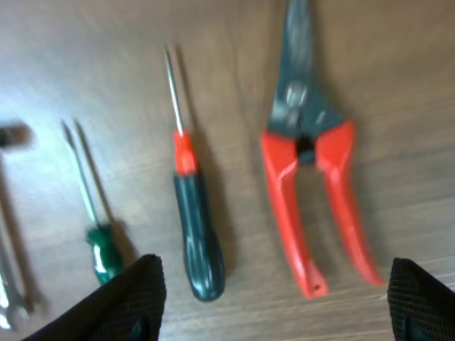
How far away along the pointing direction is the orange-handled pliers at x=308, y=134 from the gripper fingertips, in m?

0.114 metres.

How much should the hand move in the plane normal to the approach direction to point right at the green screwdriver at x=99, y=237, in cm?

Left 10.5 centimetres, then down 7.4 centimetres.

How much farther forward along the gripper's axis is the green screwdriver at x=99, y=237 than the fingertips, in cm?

10.3 centimetres.

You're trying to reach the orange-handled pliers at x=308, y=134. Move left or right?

Right.

